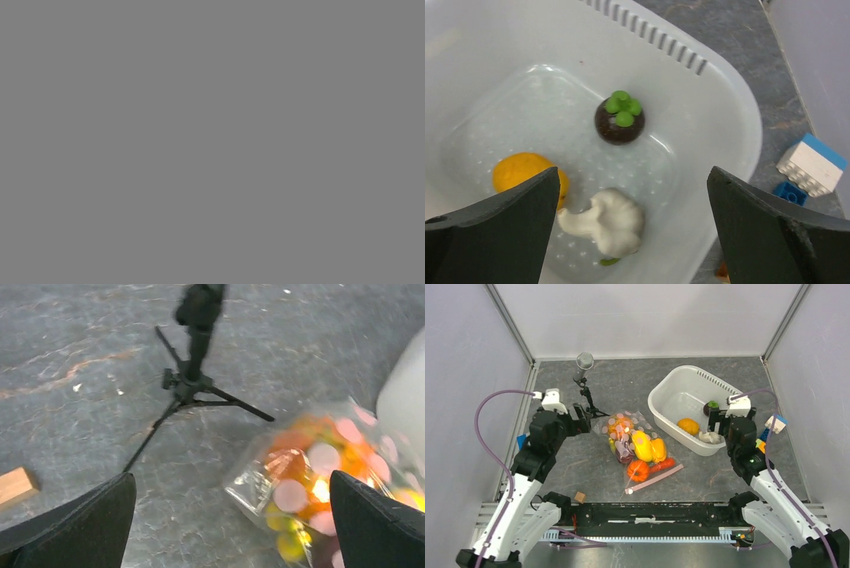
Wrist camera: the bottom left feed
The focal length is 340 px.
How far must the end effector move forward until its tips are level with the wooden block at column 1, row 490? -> 8.0 cm
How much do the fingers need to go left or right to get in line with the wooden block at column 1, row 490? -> left 21.5 cm
